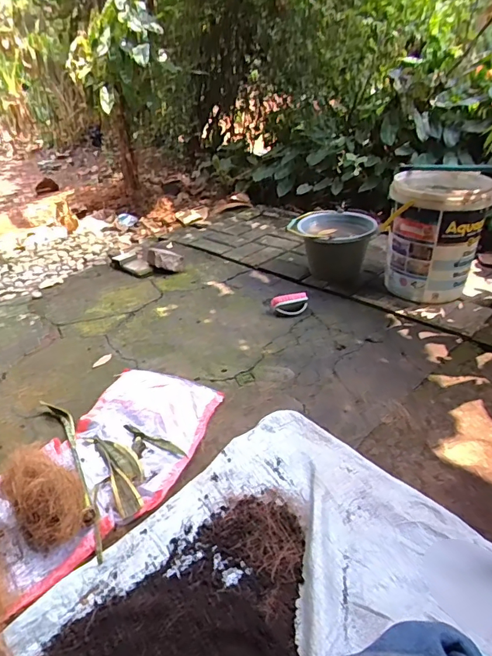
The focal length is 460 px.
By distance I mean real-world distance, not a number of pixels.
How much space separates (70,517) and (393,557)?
56.9 cm

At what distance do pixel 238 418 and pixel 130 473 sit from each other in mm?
285

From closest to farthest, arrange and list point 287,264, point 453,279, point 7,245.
point 453,279 < point 287,264 < point 7,245

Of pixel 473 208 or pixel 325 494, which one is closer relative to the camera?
pixel 325 494

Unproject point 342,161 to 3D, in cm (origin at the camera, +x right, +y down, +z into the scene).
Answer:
(53.1, -91.6, 251.0)

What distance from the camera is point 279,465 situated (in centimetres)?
95.6

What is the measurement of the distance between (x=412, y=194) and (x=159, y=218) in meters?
1.640

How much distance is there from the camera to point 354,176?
2466 mm

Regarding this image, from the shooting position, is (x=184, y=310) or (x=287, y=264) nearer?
(x=184, y=310)

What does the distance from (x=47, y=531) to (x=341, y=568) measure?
19.91 inches

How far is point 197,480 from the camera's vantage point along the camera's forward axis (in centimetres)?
92.4

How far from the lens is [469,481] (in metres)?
0.918

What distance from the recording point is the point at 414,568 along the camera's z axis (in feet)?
2.489

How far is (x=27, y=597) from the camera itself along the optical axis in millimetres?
723

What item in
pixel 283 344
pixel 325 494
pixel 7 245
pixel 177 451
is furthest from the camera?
pixel 7 245

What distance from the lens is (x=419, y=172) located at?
5.348 feet

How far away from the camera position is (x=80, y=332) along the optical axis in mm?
1513

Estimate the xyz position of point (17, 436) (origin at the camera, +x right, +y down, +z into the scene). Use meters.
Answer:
(-0.536, 0.254, 1.072)

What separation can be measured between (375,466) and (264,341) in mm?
584

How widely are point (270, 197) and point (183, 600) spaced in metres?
2.459

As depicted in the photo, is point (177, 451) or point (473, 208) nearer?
point (177, 451)

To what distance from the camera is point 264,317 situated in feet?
5.133

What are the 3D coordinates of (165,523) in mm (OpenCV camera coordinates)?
(-149, 361, 843)
